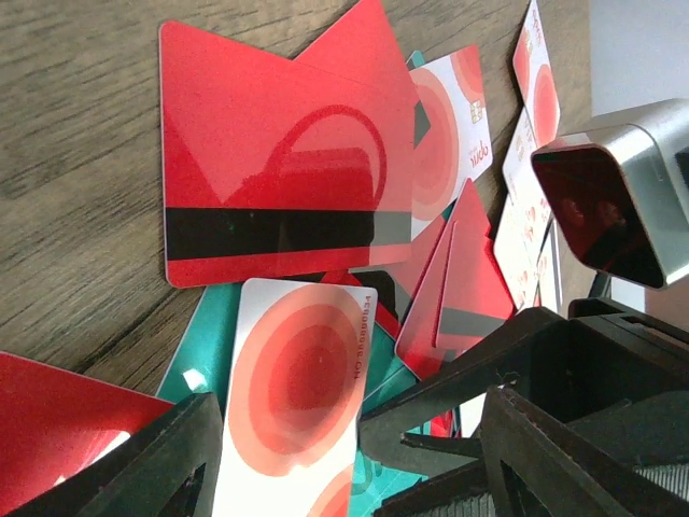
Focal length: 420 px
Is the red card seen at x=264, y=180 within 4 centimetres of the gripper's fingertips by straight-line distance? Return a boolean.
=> False
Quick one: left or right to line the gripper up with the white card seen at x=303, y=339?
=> Left
